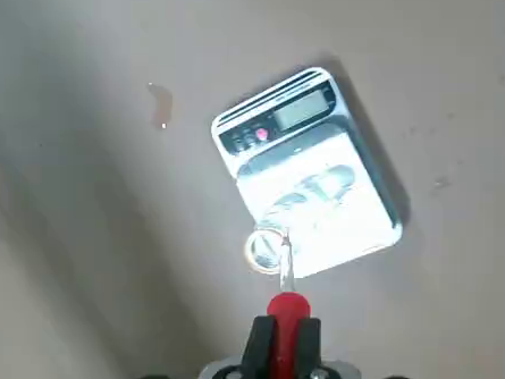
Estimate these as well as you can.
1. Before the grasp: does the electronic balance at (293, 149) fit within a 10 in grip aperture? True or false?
True
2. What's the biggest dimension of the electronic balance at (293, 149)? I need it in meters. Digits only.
0.205
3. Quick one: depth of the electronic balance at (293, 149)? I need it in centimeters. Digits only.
46.2
